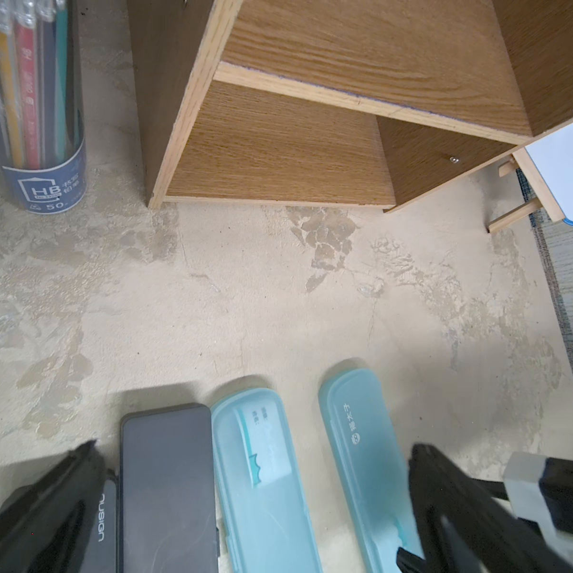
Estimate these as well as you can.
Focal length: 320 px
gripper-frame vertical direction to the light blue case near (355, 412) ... Down.
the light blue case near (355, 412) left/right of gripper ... Right.
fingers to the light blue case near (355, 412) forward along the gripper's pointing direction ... 0.17 metres.
